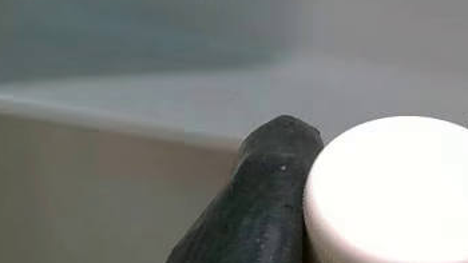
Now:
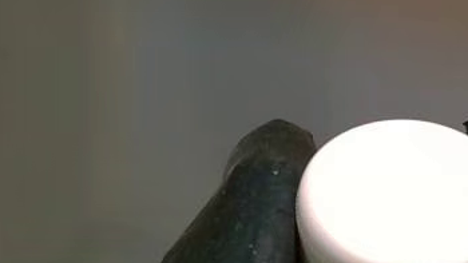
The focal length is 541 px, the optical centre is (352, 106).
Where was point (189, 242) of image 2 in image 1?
on the gripper
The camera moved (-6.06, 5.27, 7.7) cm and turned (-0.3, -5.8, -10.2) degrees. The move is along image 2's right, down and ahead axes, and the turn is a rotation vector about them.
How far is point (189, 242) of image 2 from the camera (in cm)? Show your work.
Match in image 1: it moves with the camera, so can't triangulate
Depth by eye: about 6.4 cm
